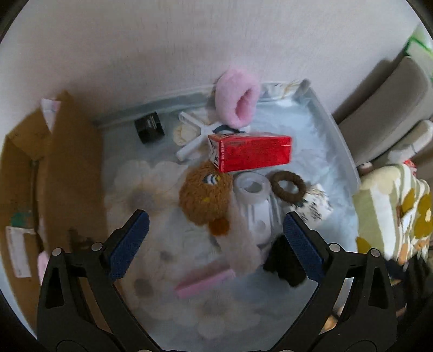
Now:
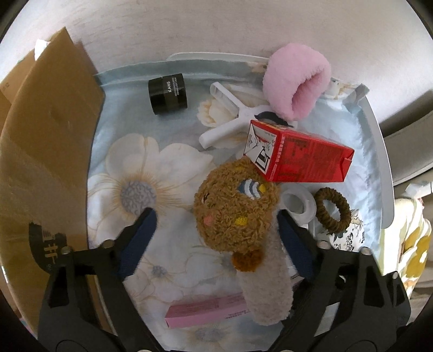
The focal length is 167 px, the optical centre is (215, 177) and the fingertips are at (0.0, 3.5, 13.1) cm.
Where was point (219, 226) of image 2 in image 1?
[194, 206]
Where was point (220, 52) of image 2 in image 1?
[180, 89]
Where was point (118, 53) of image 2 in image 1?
[107, 103]
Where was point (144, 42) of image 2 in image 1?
[124, 92]
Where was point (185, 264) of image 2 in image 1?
[183, 246]
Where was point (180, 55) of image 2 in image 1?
[151, 97]
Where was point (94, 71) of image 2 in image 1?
[91, 118]
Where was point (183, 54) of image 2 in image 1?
[153, 96]
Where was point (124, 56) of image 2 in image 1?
[111, 104]
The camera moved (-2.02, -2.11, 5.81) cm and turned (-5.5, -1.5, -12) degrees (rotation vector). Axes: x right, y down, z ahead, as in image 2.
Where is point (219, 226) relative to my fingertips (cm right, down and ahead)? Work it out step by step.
Same point in image 1: (194, 206)
Lens distortion: small
With the camera's turn undone = (194, 206) rotated by (5.5, 1.5, 12) degrees = (195, 185)
Disparity in y = 185 - 226 = -41 px
Pixels from centre = 185 - 177 = 8 px
Depth = (focal length × move down - pixels from centre × move ahead) / disparity = (167 × (-2.11) - 8 × 5.81) / (-41) = (-352.37 - 46.48) / (-41) = -398.85 / (-41) = 9.7 cm
Right of the camera = (x - centre x) × depth / focal length = (219 - 215) × 9.7 / 167 = 0.2 cm
Down from the camera = (y - centre y) × depth / focal length = (226 - 177) × 9.7 / 167 = 2.8 cm
From the fingertips = (right, down, depth) - fingertips = (0.2, 2.8, 9.7) - (0.0, 3.5, 13.1) = (0.2, -0.7, -3.4) cm
Between the fingers? maybe
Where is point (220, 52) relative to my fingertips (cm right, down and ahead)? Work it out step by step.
Same point in image 1: (180, 89)
Lens distortion: too large to triangulate
Estimated depth ≈ 15.0 cm
Right of the camera ≈ 0.6 cm
Down from the camera ≈ -14.1 cm
From the fingertips = (right, down, depth) - fingertips = (0.6, -14.1, 15.0) - (0.0, 3.5, 13.1) = (0.6, -17.6, 1.9) cm
Between the fingers? no
